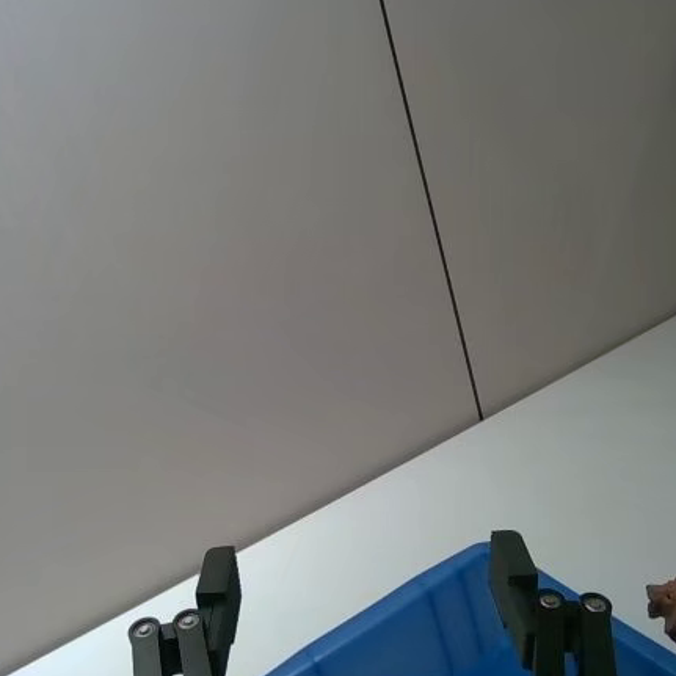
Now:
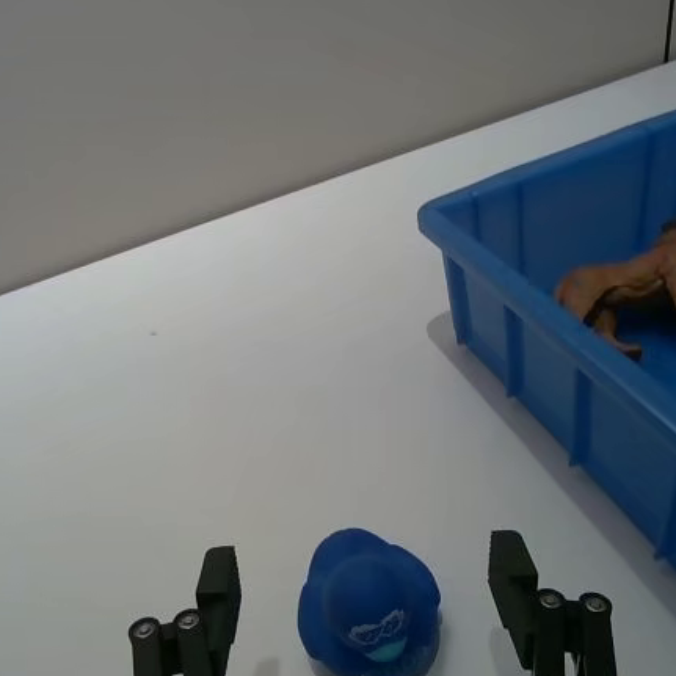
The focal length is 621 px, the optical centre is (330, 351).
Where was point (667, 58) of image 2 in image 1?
[484, 413]
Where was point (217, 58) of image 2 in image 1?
[75, 503]
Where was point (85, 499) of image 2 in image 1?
out of view
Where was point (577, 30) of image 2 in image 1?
[400, 411]
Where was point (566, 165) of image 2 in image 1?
[357, 645]
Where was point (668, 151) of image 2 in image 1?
[448, 603]
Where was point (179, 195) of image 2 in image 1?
[45, 627]
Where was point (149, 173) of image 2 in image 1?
[13, 614]
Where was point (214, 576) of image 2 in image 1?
on the gripper
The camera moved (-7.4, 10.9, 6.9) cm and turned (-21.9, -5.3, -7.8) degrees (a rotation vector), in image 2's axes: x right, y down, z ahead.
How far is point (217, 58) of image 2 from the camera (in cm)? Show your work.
Match in image 1: (75, 503)
Lens distortion: small
With the camera's turn undone = (75, 503) rotated by (21.9, 5.3, 7.8) degrees = (141, 231)
Parallax in y = 231 - 58 = 173 px
Pixels from centre = 231 - 351 = -120 px
Depth = (focal length × move down - pixels from centre × move ahead) / parallax = (621 × 10.9 - (-120) × 6.9) / 173 = (6768.9 - (-828)) / 173 = 7596.9 / 173 = 43.9 cm
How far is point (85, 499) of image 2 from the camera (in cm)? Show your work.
Match in image 1: out of view, so can't triangulate
Depth by eye ≈ 26.4 cm
